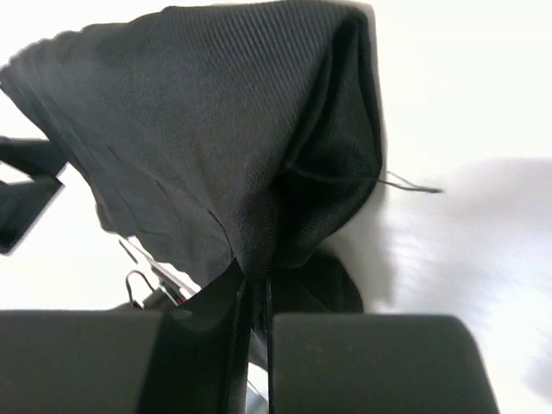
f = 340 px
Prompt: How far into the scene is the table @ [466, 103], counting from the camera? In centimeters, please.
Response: about 6.5 centimeters

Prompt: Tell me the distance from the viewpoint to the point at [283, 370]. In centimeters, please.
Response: about 3.1 centimeters

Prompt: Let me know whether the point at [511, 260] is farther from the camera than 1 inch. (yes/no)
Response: yes

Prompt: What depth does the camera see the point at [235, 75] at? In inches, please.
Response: about 4.0 inches

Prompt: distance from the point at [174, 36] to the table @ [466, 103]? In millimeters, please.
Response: about 96 millimeters

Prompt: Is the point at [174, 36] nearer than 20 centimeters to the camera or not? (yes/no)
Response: yes

